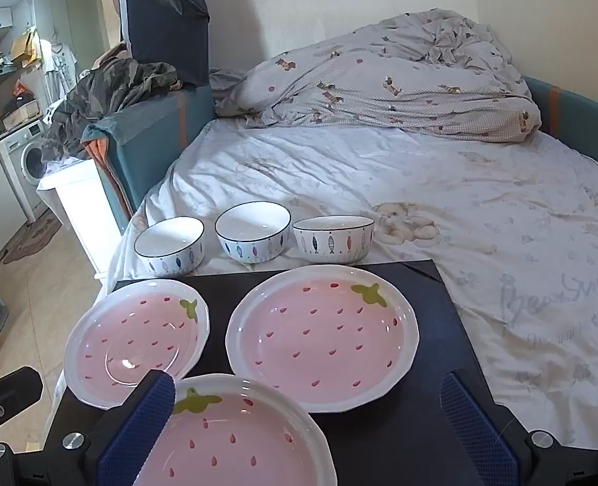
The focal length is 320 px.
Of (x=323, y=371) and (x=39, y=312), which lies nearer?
(x=323, y=371)

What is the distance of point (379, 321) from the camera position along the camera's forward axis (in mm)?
345

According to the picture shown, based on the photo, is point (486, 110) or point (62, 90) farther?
point (62, 90)

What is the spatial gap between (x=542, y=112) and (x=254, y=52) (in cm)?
141.1

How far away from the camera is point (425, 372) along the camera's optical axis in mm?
292

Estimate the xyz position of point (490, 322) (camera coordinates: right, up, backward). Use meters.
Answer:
(0.225, -0.088, -0.323)

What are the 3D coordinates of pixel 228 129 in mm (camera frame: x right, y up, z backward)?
(-273, 446, -1182)

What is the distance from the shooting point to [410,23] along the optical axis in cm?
129.4

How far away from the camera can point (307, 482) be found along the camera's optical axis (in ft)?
0.629

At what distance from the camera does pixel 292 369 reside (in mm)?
309

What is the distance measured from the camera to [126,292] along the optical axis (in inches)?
15.55

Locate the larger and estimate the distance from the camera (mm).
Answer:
[321, 337], 341 mm

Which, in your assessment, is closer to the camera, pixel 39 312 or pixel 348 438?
pixel 348 438

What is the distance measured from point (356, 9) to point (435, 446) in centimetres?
182.3

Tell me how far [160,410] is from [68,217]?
43.43 inches

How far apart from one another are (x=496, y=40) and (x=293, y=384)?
1796mm

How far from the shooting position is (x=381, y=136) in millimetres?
911

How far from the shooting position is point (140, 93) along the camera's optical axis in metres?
0.726
